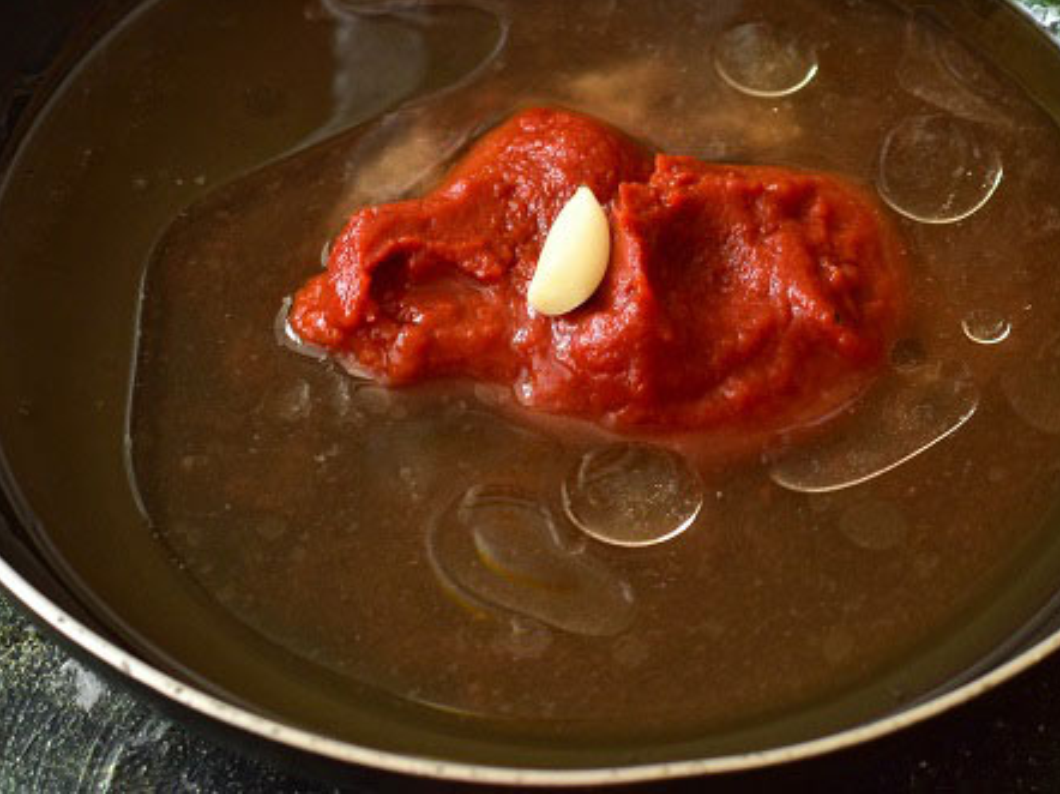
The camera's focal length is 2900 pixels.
farthest of the red tomato paste @ (x=655, y=308) and the pan rim @ (x=440, y=764): the red tomato paste
true width of the peeled garlic clove @ (x=571, y=257): 1.1 cm
physical length of the red tomato paste @ (x=655, y=308): 9.8 cm
